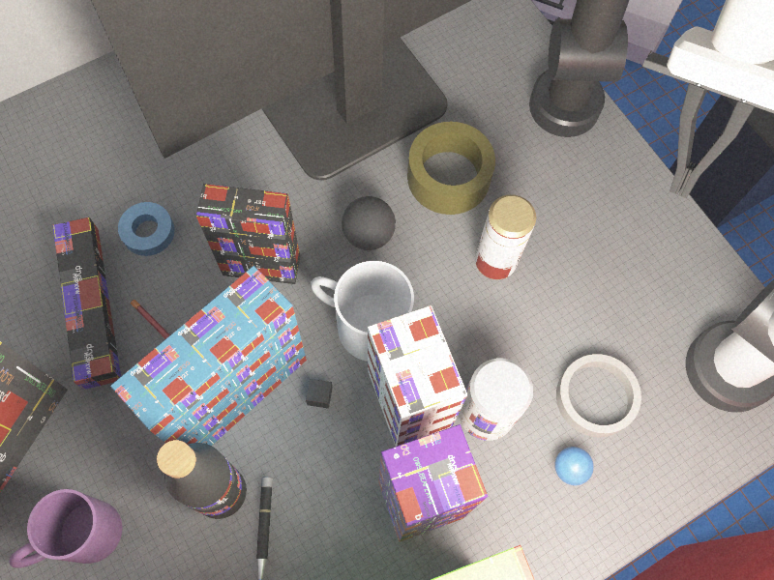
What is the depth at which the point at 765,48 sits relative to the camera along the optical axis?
22.40 inches

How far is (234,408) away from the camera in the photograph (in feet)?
2.955

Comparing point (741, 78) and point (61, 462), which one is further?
point (61, 462)

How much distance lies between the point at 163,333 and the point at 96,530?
9.77 inches

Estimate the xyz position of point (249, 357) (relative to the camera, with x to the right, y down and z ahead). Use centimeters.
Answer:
(-13.7, 6.7, 81.2)

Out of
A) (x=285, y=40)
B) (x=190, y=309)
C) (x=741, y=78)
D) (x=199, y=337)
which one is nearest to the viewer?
(x=741, y=78)

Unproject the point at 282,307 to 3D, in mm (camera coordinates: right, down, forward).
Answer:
(-102, 17, 792)

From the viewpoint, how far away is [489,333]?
0.996 m

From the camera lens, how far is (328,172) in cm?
105.9

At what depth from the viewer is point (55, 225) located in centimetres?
99.4

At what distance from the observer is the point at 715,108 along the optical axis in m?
1.779

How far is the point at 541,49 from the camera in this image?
114.7 cm

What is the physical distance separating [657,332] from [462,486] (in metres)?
0.401

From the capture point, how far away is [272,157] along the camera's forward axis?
1077 millimetres

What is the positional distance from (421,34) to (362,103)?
16.8 cm

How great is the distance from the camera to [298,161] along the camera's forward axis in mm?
1068

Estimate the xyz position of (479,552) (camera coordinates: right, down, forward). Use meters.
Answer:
(0.102, 0.291, 0.904)

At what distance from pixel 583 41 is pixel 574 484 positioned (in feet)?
1.671

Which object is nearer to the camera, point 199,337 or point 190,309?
point 199,337

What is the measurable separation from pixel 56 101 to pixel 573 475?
0.821 meters

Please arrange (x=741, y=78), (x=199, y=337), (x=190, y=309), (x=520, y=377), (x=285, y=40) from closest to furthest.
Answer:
(x=741, y=78)
(x=199, y=337)
(x=520, y=377)
(x=285, y=40)
(x=190, y=309)

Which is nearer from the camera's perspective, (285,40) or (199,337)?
(199,337)

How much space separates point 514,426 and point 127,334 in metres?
0.475
